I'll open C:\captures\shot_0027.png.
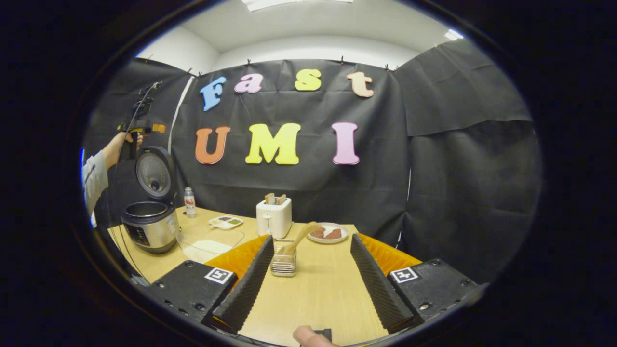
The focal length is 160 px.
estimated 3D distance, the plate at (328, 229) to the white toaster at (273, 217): 0.300 m.
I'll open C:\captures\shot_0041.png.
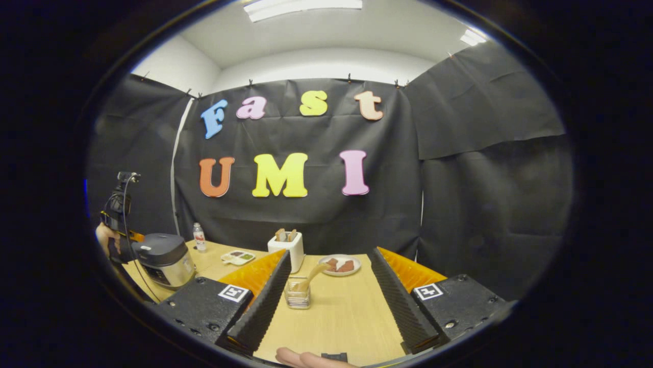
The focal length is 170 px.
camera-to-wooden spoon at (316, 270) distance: 0.406 m.
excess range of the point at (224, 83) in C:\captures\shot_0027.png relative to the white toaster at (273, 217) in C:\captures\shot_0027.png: 0.346 m.
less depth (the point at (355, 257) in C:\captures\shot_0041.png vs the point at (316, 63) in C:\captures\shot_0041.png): The point at (355, 257) in C:\captures\shot_0041.png.
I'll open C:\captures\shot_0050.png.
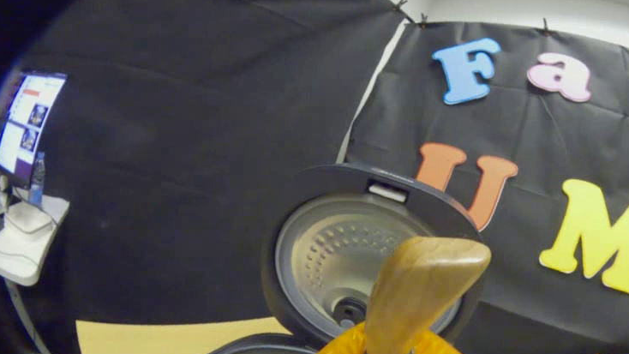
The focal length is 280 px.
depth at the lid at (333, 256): 0.257 m.
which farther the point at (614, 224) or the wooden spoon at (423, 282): The point at (614, 224).
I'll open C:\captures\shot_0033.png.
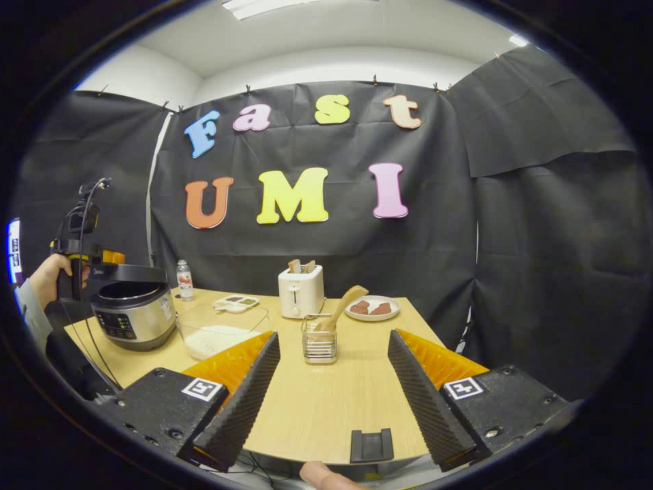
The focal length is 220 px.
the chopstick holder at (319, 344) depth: 0.437 m.
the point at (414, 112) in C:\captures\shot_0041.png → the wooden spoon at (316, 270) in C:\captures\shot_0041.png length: 1.301 m.
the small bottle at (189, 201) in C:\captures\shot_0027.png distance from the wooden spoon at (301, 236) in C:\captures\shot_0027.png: 0.735 m.
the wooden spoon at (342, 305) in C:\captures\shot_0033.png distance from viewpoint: 0.458 m.
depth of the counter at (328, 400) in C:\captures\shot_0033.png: 0.300 m.
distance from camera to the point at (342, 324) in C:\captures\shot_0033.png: 0.653 m.
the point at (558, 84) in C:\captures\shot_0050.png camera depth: 0.623 m.
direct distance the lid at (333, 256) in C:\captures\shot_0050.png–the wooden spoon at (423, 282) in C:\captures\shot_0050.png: 0.186 m.
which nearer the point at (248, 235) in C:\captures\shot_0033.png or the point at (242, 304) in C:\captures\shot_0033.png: The point at (242, 304) in C:\captures\shot_0033.png.
